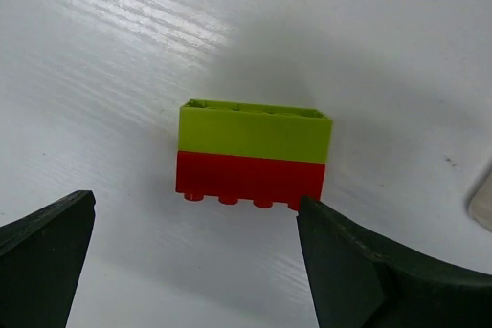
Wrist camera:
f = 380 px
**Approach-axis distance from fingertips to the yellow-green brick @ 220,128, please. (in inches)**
1.1 inches

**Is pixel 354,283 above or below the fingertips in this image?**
below

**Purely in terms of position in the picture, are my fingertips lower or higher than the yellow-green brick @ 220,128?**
lower

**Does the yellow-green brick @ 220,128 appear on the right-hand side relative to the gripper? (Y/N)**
Y

